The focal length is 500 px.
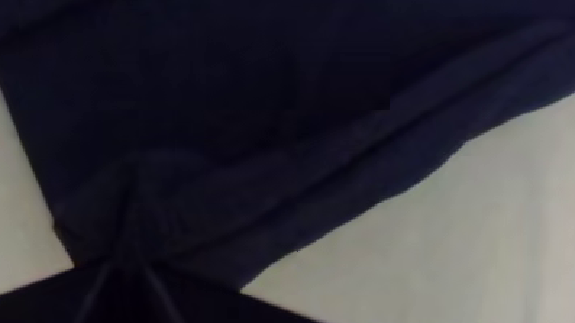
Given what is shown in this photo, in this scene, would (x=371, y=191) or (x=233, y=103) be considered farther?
(x=371, y=191)

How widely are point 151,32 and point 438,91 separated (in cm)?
16.1

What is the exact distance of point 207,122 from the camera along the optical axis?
0.205 m

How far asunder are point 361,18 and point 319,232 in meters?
0.105

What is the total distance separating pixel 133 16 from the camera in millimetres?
183

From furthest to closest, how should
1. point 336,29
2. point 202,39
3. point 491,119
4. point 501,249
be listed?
point 501,249, point 491,119, point 336,29, point 202,39

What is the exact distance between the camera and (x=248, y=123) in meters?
0.212

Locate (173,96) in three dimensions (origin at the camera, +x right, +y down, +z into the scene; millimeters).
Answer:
(-46, -26, 197)

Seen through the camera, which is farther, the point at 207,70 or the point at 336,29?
the point at 336,29

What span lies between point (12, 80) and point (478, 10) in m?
0.263

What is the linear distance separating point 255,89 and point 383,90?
0.240ft

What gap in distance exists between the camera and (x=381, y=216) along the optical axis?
261mm

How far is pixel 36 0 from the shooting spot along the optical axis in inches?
6.27

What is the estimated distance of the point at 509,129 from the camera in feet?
1.033

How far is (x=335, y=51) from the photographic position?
0.233 m

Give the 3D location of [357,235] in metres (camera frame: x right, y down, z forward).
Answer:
(0.037, 0.037, 0.254)

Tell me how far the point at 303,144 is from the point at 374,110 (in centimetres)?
4.6

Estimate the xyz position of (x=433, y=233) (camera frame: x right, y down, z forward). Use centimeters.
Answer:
(8.9, 4.2, 28.6)

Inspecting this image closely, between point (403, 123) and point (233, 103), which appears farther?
point (403, 123)

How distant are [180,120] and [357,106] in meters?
0.089

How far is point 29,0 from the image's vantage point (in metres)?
0.158

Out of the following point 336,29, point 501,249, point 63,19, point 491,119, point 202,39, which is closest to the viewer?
point 63,19

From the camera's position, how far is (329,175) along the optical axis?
9.12 inches
